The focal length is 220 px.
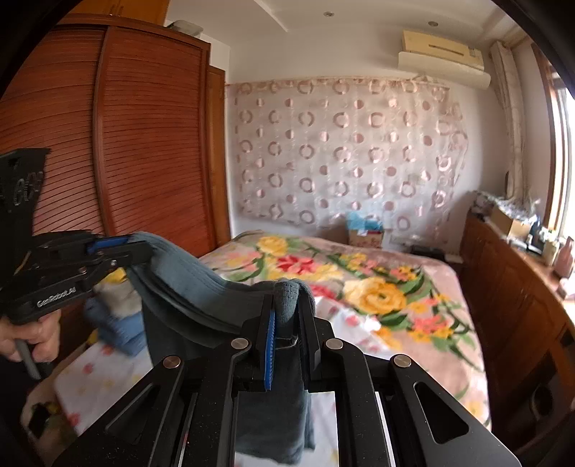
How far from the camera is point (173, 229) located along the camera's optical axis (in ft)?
3.536

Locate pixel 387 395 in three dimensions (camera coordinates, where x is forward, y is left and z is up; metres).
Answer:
(0.062, -0.036, -0.053)

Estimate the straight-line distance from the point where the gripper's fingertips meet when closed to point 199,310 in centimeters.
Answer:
7.4

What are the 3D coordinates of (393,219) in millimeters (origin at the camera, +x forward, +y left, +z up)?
(1887, -966, 252)

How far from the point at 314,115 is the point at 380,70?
0.774 metres

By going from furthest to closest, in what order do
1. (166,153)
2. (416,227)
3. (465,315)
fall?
(416,227)
(166,153)
(465,315)

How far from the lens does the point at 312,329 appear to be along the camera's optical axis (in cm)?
9.0

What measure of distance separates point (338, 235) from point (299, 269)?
1.075 meters

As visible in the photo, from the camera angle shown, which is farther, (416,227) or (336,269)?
(416,227)

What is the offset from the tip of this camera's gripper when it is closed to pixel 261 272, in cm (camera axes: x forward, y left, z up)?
(100.7, 13.3, -9.3)

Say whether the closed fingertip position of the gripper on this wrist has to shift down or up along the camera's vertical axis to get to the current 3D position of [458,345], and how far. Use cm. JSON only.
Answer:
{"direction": "down", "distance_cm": 34.6}

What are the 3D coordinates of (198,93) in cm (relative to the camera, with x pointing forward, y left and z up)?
(100.8, 51.3, 88.7)

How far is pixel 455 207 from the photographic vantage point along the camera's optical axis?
63.44 inches

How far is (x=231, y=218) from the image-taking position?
2.519 metres

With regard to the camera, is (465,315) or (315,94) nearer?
(465,315)

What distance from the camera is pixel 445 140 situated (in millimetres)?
1422

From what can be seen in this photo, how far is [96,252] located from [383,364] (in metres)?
0.200

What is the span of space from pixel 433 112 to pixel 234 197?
2.191 metres

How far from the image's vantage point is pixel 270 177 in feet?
7.077

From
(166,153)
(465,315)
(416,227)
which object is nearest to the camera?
(465,315)

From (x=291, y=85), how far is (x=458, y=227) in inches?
80.95

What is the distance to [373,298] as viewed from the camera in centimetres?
93.7

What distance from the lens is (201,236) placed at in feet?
4.263

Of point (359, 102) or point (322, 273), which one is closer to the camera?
point (322, 273)

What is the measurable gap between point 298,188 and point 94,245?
6.780 feet

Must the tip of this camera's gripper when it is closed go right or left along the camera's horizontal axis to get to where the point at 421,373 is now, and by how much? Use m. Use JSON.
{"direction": "right", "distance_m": 0.045}

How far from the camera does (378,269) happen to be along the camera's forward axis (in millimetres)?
1161
